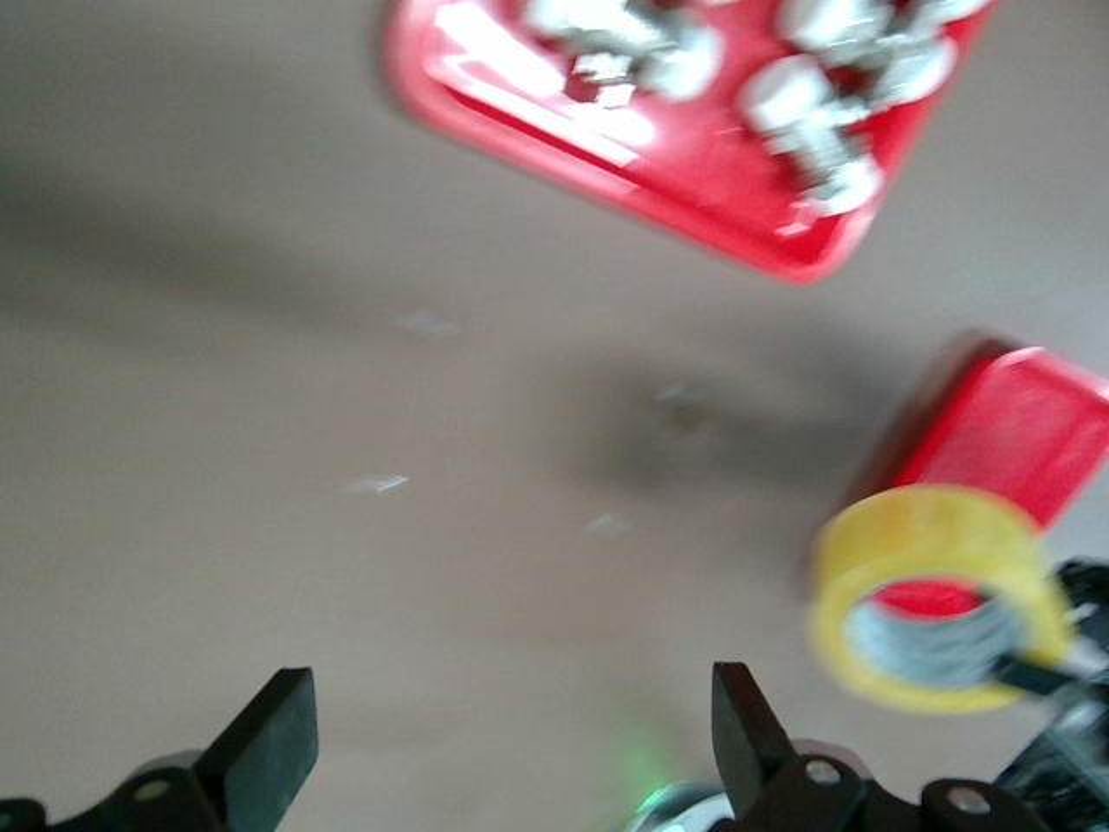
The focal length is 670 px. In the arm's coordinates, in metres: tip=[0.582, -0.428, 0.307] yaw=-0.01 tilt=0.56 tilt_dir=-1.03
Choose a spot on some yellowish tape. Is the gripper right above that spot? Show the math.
Yellowish tape: pixel (957, 533)
Where the gripper would land: (379, 271)
Error right in the image ≈ 0.256 m
Error up in the image ≈ -0.097 m
Image right, in the arm's axes = (cos(yaw), sin(yaw)) = (cos(-0.01), sin(-0.01)) = (1.000, -0.010)
Image up, in the arm's axes = (-sin(yaw), cos(yaw)) = (0.010, 1.000)
Move = error right × image right + error up × image up = 0.256 × (1.000, -0.010) + (-0.097) × (0.010, 1.000) = (0.255, -0.100) m
Goal = tip + move = (0.582, -0.428) + (0.255, -0.100) = (0.837, -0.528) m
Distance to move = √(0.255² + (-0.100)²) = 0.274 m
Lined up (within 0.02 m)? 0.274 ≥ 0.02, so no
